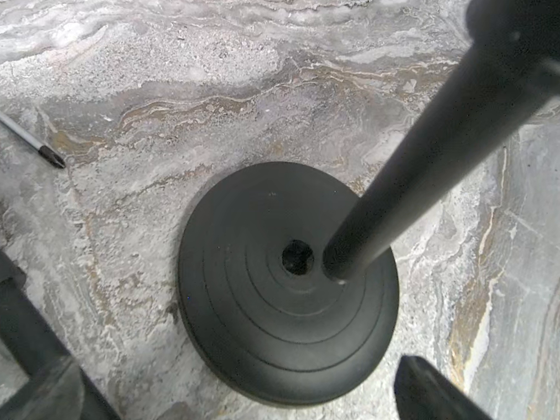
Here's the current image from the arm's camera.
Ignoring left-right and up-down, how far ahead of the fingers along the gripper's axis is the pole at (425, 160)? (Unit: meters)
0.010 meters
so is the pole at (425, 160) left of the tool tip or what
no
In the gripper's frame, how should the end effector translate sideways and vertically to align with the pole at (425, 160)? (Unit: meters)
0.040 meters to the right, 0.053 meters up
